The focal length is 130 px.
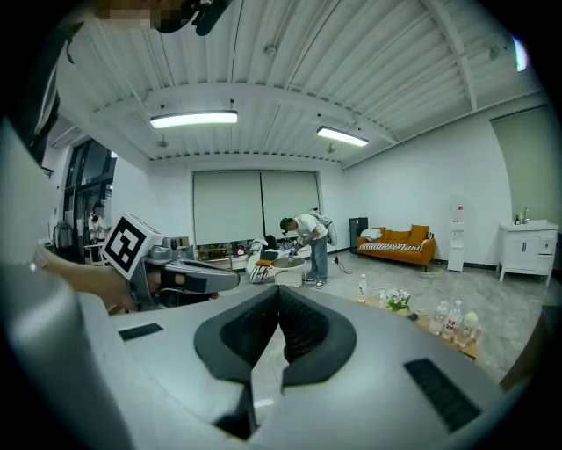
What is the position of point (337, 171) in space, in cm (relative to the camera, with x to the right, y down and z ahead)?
(182.8, -167.4, 396.9)

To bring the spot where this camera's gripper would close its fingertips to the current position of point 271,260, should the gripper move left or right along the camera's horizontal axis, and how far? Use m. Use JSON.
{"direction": "left", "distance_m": 0.206}

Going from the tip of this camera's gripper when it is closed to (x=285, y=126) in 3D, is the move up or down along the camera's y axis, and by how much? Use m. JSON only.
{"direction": "up", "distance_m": 1.862}

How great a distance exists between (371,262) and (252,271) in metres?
2.680

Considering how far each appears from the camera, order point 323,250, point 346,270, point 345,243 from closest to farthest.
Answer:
point 323,250, point 346,270, point 345,243

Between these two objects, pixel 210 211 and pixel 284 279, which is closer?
pixel 284 279

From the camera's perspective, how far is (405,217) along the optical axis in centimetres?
242.2

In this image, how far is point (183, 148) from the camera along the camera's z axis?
2351 millimetres

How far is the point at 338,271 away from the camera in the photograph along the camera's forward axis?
8.484 ft

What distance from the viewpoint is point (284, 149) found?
308.3 centimetres

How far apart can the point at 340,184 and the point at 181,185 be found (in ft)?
14.853

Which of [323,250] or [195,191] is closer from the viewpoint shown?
[323,250]

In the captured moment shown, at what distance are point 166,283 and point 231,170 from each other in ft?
11.799

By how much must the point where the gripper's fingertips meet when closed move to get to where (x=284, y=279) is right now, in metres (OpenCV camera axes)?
(0.050, 0.895, 2.003)

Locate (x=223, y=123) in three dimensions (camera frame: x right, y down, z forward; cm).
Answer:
(-100.1, -172.2, 186.3)

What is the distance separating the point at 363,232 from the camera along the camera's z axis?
10.729ft

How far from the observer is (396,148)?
2328 mm

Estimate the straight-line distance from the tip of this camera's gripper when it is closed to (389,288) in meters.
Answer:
2.368

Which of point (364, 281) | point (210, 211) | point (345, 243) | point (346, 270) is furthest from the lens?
point (345, 243)

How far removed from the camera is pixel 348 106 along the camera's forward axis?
1.605m

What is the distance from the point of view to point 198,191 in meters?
2.965

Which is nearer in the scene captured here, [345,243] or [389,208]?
[389,208]

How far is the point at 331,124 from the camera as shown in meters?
2.095

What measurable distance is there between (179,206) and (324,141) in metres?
3.756

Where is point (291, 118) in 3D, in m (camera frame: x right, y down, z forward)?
(0.181, -1.812, 1.934)

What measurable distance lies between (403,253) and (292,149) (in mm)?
3412

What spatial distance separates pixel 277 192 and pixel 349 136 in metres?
2.242
